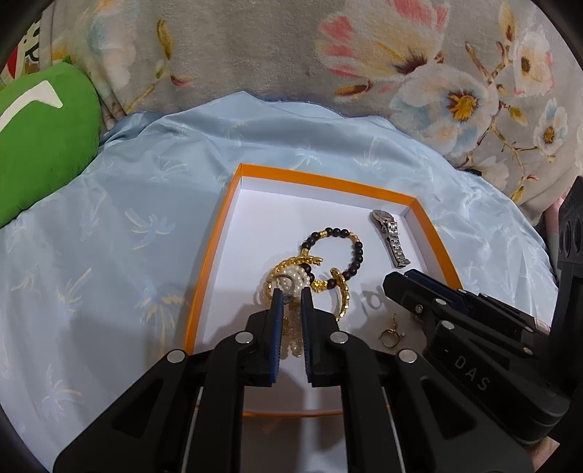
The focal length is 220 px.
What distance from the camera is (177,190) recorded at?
8.04 inches

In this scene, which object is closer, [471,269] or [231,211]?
[231,211]

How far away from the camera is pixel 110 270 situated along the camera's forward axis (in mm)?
131

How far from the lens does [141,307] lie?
123 mm

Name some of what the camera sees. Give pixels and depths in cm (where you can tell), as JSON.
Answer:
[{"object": "orange-rimmed box", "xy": [321, 178], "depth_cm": 22.3}, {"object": "pearl strand", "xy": [292, 282]}]

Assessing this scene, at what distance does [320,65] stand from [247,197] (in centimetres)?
21.6

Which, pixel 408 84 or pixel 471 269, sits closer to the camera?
pixel 471 269

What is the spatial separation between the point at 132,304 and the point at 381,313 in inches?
7.29

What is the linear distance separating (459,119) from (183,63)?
453 mm

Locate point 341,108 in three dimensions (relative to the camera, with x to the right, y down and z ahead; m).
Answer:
(0.076, -0.197, 0.298)

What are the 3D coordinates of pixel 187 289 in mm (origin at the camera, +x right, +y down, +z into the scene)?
(-73, 37, 141)

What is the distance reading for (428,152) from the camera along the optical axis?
0.28 metres

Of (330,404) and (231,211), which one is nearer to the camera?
(330,404)

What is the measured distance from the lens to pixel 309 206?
0.752 ft

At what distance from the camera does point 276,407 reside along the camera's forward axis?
0.10 meters

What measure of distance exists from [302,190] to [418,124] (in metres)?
0.26

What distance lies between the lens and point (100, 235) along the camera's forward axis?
145mm

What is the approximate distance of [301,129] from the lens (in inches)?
10.01
